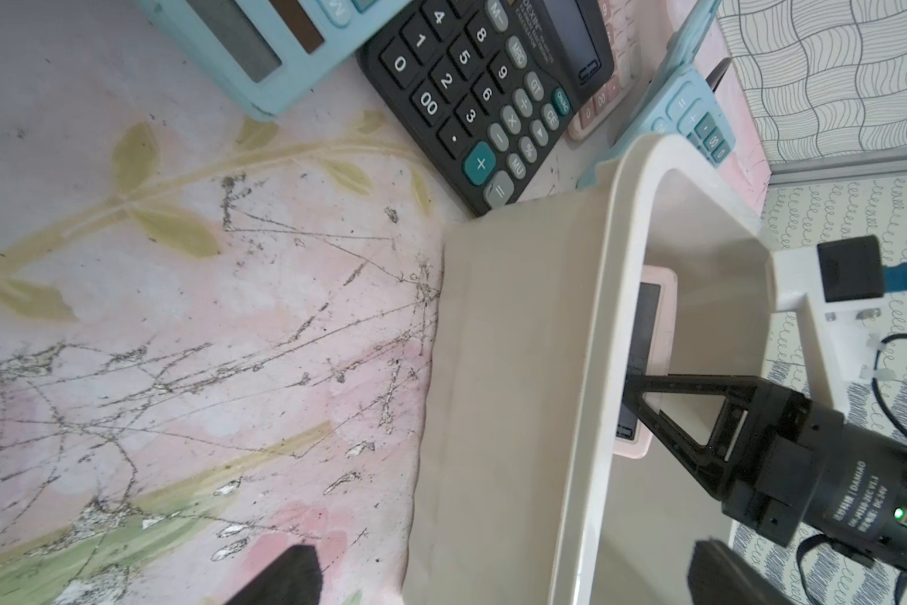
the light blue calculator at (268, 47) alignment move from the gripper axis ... Left 9 centimeters; up 11 centimeters.
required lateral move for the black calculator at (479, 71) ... Left.
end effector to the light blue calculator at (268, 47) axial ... 12 centimeters.
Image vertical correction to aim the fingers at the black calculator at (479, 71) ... Up.
